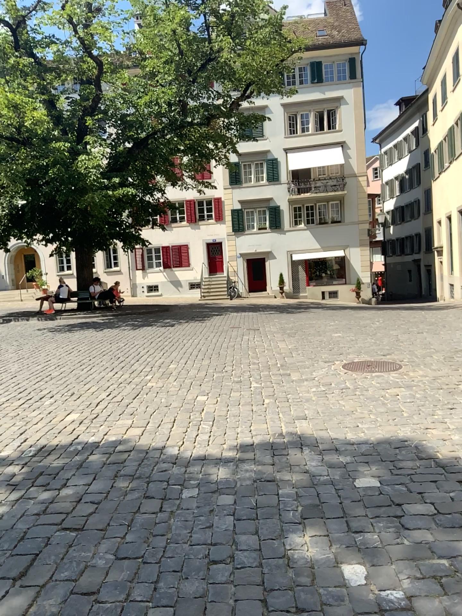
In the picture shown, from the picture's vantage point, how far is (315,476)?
3588mm

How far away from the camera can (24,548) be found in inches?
112

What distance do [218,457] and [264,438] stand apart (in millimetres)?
530

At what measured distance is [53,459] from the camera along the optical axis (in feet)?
13.8

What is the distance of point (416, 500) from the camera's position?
10.3 feet

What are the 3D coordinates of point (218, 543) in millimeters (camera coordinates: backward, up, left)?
(-2793, -1288, 70)

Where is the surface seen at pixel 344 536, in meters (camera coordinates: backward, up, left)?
(-2.82, -1.26, -0.61)

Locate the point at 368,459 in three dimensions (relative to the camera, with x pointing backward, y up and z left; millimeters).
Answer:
(-3820, -1137, -1010)

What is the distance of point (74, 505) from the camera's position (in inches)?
132

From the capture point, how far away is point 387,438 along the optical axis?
165 inches

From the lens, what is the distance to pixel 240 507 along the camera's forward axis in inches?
125

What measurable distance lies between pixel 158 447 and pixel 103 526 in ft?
4.24

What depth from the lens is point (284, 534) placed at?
9.40 feet

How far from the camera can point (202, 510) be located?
3182 millimetres

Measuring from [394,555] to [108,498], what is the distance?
183 cm
